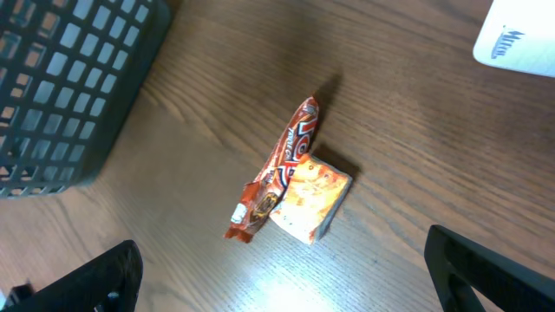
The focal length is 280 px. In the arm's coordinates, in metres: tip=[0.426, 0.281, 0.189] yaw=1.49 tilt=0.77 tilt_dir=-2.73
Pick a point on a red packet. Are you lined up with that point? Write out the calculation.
Red packet: pixel (263, 191)
Where the gripper would land, going straight down: (360, 234)
Offset right in the image ≈ -0.090 m
Offset up in the image ≈ 0.043 m
Image right, in the arm's axes = (cos(yaw), sin(yaw)) = (cos(1.49), sin(1.49)) = (0.081, 0.997)
Image up, in the arm's axes = (-sin(yaw), cos(yaw)) = (-0.997, 0.081)
Move = offset right × image right + offset up × image up = -0.090 × (0.081, 0.997) + 0.043 × (-0.997, 0.081) = (-0.050, -0.086) m
Goal = tip + move = (0.426, 0.281) + (-0.050, -0.086) = (0.376, 0.195) m
Length of the move = √((-0.050)² + (-0.086)²) = 0.099 m
Lined up (within 0.02 m)? 0.099 ≥ 0.02, so no
